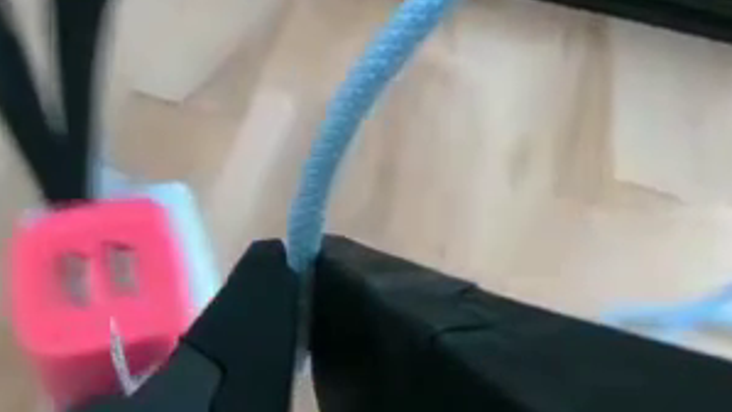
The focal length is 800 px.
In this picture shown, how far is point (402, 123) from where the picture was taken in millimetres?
288

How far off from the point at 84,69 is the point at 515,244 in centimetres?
14.9

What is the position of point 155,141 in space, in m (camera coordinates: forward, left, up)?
(0.263, 0.072, 0.022)

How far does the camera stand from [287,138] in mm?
274

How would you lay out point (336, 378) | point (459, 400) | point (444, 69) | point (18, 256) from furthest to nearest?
point (444, 69), point (18, 256), point (336, 378), point (459, 400)

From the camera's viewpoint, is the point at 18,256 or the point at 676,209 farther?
the point at 676,209

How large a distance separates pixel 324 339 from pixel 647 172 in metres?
0.229

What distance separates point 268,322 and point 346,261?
0.77 inches

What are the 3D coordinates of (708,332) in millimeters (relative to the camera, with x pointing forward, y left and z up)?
(260, -98, -36)

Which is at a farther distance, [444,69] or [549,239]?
[444,69]

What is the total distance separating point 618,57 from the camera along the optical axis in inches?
12.95

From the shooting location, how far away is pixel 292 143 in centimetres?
27.3

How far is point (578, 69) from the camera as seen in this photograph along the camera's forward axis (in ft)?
1.054

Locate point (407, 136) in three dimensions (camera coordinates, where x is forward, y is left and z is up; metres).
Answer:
(0.285, -0.013, 0.025)

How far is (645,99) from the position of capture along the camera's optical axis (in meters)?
0.317

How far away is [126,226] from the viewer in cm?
15.4

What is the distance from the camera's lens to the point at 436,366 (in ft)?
0.218

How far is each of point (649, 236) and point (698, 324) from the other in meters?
0.032

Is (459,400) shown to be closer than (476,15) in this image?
Yes

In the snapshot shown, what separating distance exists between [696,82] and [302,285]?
0.905 ft

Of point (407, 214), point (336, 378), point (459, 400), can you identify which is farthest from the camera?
point (407, 214)

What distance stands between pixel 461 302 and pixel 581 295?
187 millimetres

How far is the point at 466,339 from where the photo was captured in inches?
2.70
